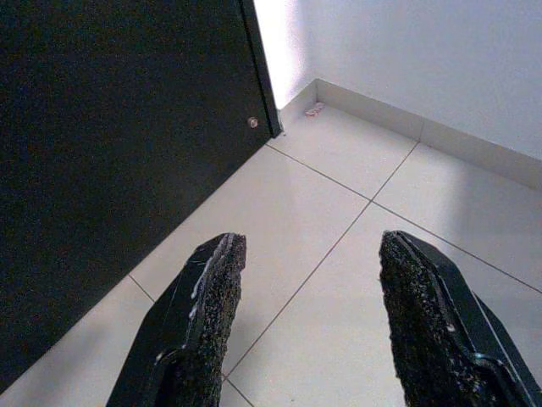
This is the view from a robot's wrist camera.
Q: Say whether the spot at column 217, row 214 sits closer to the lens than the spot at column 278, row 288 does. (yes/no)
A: no
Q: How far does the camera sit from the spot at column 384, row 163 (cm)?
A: 102.1
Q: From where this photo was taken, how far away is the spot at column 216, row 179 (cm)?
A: 104.3
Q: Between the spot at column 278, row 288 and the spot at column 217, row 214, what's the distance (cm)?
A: 29.9
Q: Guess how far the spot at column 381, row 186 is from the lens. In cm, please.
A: 97.8
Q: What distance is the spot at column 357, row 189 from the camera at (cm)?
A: 98.6
